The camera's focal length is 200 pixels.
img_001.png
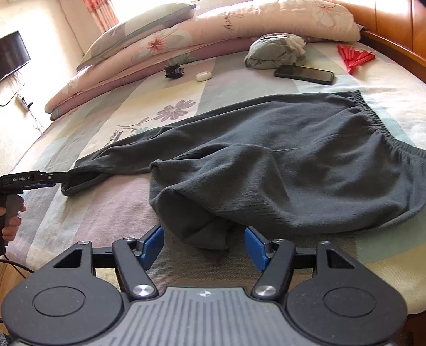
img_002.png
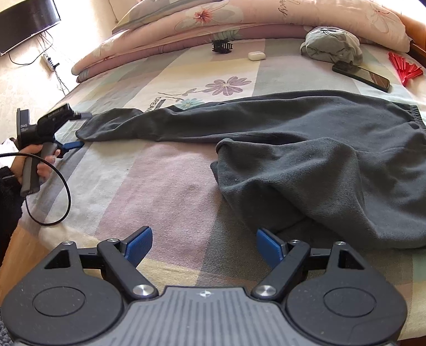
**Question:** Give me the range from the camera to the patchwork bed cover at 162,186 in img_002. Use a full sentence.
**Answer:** The estimated depth of the patchwork bed cover at 162,186 in img_002 from the camera is 284 mm.

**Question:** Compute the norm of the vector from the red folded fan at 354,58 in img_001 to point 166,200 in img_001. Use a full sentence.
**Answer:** Measured in 3D, the distance from the red folded fan at 354,58 in img_001 to point 166,200 in img_001 is 690 mm.

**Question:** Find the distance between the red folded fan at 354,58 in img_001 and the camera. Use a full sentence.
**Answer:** The camera is separated from the red folded fan at 354,58 in img_001 by 470 mm.

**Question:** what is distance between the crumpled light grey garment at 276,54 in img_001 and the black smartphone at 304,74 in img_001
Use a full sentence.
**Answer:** The straight-line distance between the crumpled light grey garment at 276,54 in img_001 and the black smartphone at 304,74 in img_001 is 113 mm.

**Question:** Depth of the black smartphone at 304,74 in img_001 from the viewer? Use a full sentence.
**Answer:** Seen from the camera, the black smartphone at 304,74 in img_001 lies at a depth of 463 mm.

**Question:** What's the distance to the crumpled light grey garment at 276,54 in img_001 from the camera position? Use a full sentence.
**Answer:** The distance between the lens and the crumpled light grey garment at 276,54 in img_001 is 514 mm.

